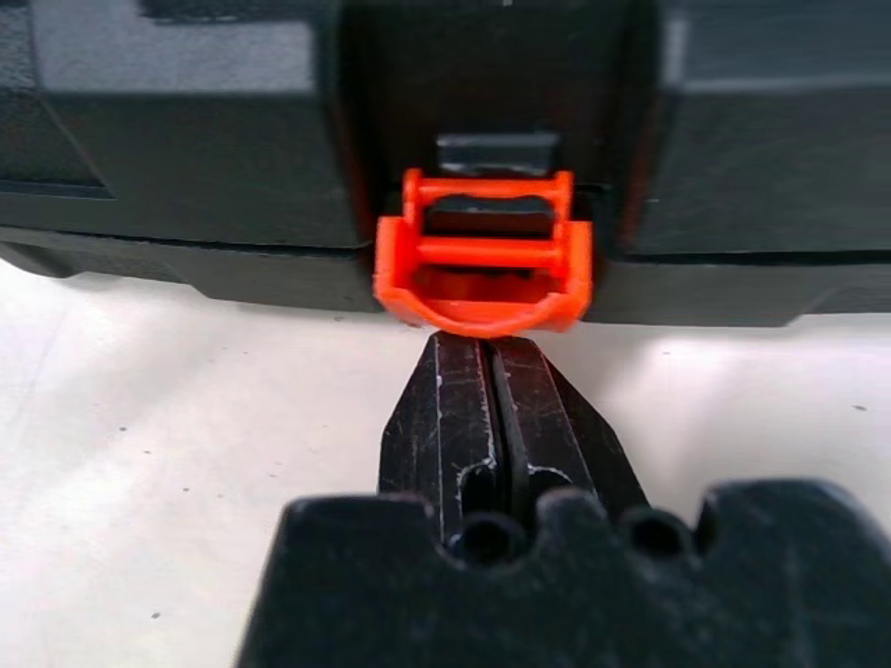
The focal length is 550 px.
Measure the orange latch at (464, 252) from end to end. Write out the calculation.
Physical size ≈ 2.9 cm
Endpoints: (376, 251), (592, 255)
Size in pixels = sqrt((592 - 376)^2 + (255 - 251)^2) = 216 px
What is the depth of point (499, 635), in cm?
4.7
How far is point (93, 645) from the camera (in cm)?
10.6
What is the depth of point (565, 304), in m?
0.08
